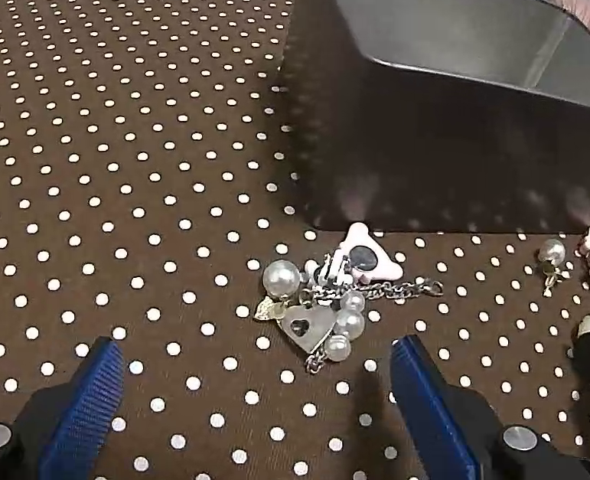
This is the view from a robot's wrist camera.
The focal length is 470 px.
Of the point at (x=107, y=21) and the point at (x=385, y=306), the lower depth value goes to the point at (x=385, y=306).
The point at (x=54, y=344) sits 4.8 inches from the camera.
Of the pair the point at (x=102, y=220) and the point at (x=472, y=230), the one farther out is the point at (x=472, y=230).
From where the picture was taken, the point at (x=363, y=214) is about 6.4 inches away.
The distance of the point at (x=385, y=306) from the point at (x=472, y=230) is about 2.2 inches.
